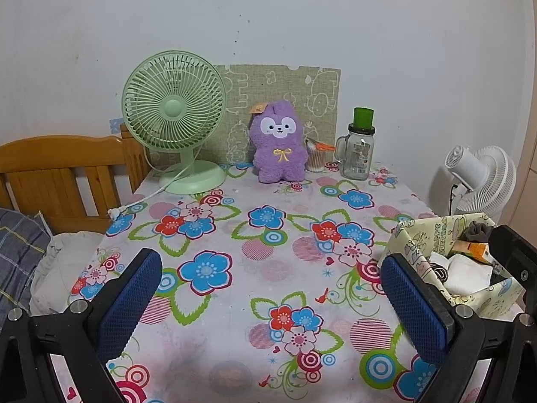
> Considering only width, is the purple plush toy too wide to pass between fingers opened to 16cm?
No.
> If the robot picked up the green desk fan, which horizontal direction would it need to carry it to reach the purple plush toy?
right
